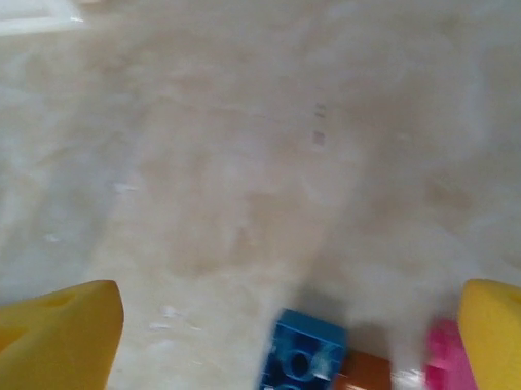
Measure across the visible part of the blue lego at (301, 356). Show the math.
Actual size ≈ 3.2 cm
Edges: (270, 348), (341, 368)
Size in pixels = √((341 - 270)² + (368 - 348)²) = 74 px
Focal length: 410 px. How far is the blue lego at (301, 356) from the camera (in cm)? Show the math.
Depth = focal length · actual size / size in pixels = 410 · 3.2 / 74 = 17.7 cm
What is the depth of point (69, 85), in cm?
23.6
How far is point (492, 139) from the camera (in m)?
0.187
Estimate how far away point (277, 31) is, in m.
0.212
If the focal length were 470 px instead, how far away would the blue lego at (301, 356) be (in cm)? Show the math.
Depth = focal length · actual size / size in pixels = 470 · 3.2 / 74 = 20.3 cm
